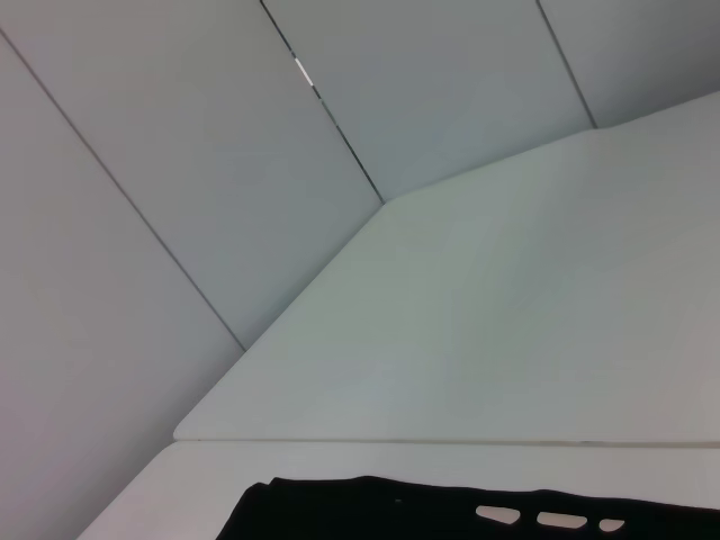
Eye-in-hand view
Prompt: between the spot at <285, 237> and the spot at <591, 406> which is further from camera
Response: The spot at <285, 237>.

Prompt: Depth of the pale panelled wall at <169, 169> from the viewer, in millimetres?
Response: Around 954 mm.

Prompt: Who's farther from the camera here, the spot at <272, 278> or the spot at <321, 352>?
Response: The spot at <272, 278>.

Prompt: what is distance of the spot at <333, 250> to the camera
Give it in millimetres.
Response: Around 1143 mm.

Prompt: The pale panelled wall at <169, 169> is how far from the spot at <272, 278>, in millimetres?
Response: Around 224 mm.

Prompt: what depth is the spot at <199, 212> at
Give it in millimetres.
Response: Around 979 mm.

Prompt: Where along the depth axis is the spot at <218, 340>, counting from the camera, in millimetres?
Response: Around 983 mm.

